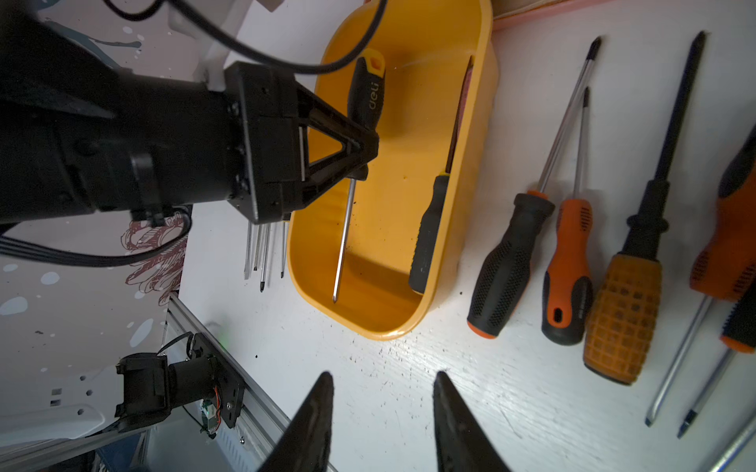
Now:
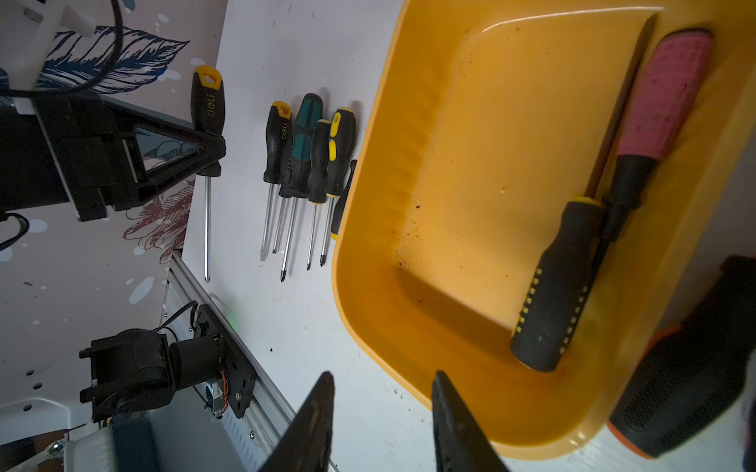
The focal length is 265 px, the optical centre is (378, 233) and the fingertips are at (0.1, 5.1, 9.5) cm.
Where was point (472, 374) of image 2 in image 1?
[393, 314]
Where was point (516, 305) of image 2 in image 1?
[412, 254]
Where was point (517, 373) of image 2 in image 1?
[414, 305]
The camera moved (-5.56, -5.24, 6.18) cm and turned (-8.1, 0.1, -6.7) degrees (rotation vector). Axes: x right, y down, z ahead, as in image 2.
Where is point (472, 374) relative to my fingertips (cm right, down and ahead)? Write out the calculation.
In image 1: (393, 314)
Lens distortion: small
Without the rotation = (393, 314) rotated by (8.1, -0.1, 6.7) degrees = (385, 276)
Disparity in y = 276 - 374 = -98 px
Pixels from centre = 276 - 233 = 43 px
Depth = (focal length * move down - pixels from centre * move ahead) / disparity = (265 * (-5.24) - 43 * 6.18) / (-98) = (-1388.6 - 265.74) / (-98) = -1654.34 / (-98) = 16.9 cm
Right of the camera ~ 6.0 cm
Down from the camera ~ 8.4 cm
Offset = (right, down, depth) - fingertips = (6.0, 8.4, 16.9) - (0.1, 5.1, 9.5) = (5.9, 3.3, 7.4) cm
Between the fingers? no
